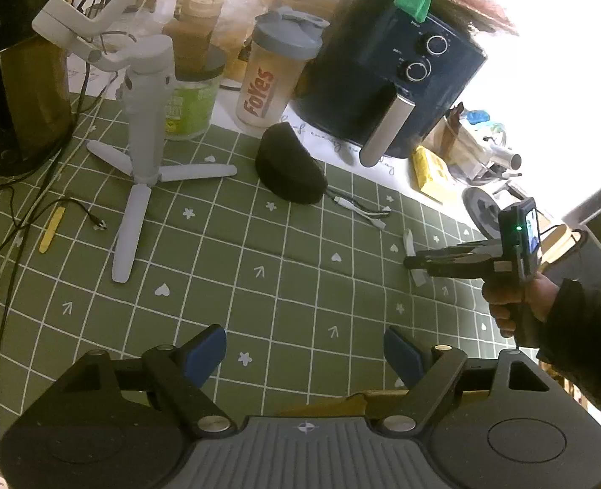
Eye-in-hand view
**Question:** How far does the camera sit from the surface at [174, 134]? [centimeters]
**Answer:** Close to 39.2 cm.

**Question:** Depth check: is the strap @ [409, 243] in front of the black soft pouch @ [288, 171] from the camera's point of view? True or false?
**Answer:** False.

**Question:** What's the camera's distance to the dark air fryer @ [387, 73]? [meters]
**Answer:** Depth: 0.407 m.

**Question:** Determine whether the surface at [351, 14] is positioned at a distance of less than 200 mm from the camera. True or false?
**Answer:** False.

